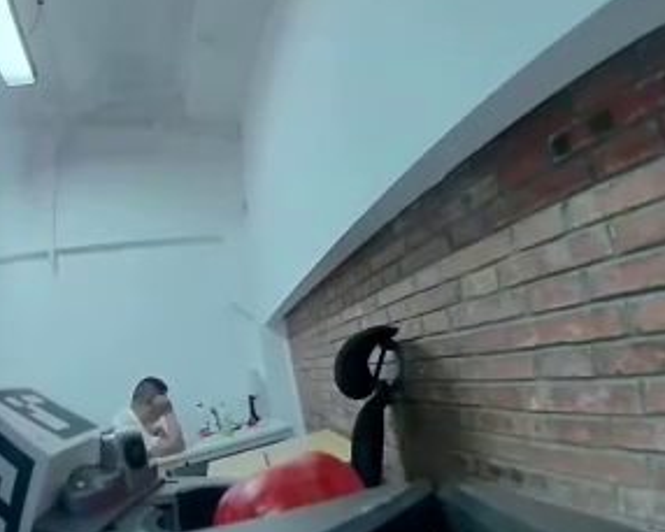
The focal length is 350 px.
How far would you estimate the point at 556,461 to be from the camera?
45.6 centimetres

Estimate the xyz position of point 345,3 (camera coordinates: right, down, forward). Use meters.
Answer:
(-0.009, -0.733, 0.917)

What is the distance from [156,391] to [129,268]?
925 millimetres

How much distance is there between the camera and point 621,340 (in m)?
0.364

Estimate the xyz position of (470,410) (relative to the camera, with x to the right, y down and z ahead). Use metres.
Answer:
(0.288, 0.314, 0.679)

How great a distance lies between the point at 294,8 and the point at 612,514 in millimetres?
1967

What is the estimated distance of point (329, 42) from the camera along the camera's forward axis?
1.028 metres

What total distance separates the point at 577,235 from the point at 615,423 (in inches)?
11.63

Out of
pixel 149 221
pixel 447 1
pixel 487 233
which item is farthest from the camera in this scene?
pixel 149 221

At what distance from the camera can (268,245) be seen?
192.2 cm

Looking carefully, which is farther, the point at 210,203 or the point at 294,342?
the point at 210,203

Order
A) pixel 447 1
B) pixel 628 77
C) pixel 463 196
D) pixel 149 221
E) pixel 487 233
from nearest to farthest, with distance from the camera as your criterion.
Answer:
pixel 628 77
pixel 447 1
pixel 487 233
pixel 463 196
pixel 149 221

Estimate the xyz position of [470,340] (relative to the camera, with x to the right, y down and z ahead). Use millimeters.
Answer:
(281, 153, 679)

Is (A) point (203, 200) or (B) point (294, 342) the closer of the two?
(B) point (294, 342)

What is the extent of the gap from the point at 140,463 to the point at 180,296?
93.77 inches

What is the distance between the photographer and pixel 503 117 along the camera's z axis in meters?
0.487

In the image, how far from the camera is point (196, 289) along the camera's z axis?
96.21 inches

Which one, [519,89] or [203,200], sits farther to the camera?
[203,200]

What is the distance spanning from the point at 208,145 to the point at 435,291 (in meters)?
2.556

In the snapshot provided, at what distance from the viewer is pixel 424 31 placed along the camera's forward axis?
1.882 feet

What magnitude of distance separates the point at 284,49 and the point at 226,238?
54.63 inches

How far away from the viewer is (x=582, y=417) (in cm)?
41.7

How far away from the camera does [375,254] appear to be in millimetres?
1086
